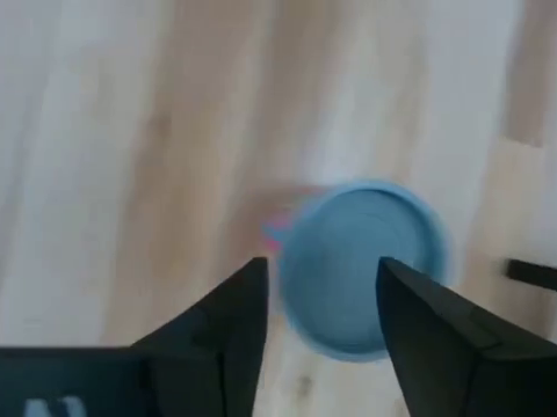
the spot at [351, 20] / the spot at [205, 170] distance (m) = 0.094
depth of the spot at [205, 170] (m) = 0.163
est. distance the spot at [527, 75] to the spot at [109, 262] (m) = 0.214
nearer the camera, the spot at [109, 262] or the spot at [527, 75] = spot at [109, 262]
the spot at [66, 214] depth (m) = 0.155
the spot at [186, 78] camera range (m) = 0.160
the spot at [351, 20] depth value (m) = 0.169
